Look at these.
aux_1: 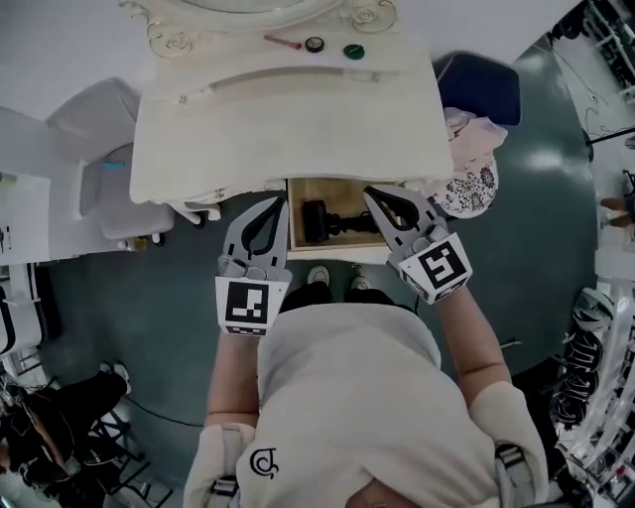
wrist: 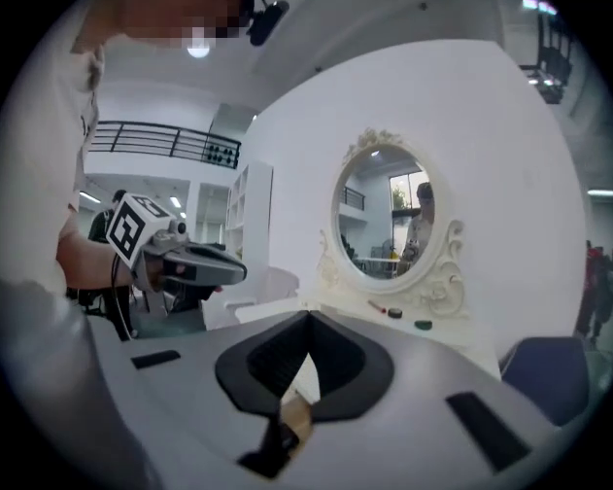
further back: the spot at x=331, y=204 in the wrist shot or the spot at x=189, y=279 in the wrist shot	The spot at x=331, y=204 in the wrist shot
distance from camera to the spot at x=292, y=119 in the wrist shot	115.4 centimeters
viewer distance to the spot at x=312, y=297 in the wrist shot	68.0 centimeters
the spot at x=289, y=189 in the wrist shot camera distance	113.2 centimeters
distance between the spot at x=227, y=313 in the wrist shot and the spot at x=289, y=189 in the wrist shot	117.6 centimeters
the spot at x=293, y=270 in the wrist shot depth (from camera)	104.1 centimeters
